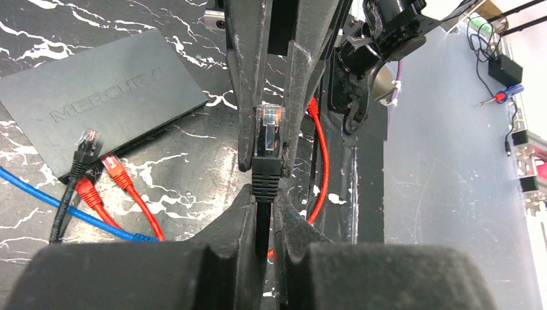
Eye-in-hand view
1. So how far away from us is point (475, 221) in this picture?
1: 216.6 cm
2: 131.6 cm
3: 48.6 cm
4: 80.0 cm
3: 48.6 cm
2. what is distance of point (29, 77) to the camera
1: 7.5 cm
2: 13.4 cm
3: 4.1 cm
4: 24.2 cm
4: 24.2 cm
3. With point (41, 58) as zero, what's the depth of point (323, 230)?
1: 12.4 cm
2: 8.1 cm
2: 8.1 cm
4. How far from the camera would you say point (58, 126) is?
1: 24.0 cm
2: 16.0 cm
1: 24.0 cm
